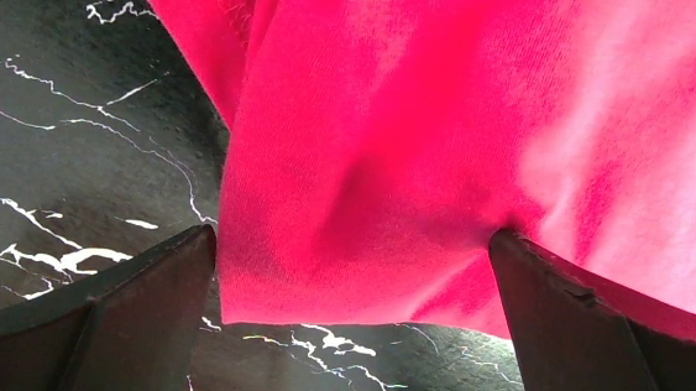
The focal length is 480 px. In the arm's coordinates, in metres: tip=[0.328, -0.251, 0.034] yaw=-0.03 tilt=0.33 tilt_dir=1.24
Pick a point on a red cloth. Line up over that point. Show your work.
Red cloth: pixel (439, 62)
Going straight down, the gripper lands at: (354, 241)
Error right in the image: about 0.020 m
Error up in the image: about 0.058 m
Image right, in the arm's axes = (cos(yaw), sin(yaw)) = (cos(-0.03), sin(-0.03)) = (1.000, -0.030)
Image up, in the arm's axes = (-sin(yaw), cos(yaw)) = (0.030, 1.000)
Move = error right * image right + error up * image up = 0.020 * (1.000, -0.030) + 0.058 * (0.030, 1.000) = (0.022, 0.057) m
Target = tip + move = (0.328, -0.251) + (0.022, 0.057) = (0.350, -0.194) m
Length of the move = sqrt(0.022^2 + 0.057^2) = 0.061 m
Already lined up (within 0.02 m)? 0.061 >= 0.02, so no
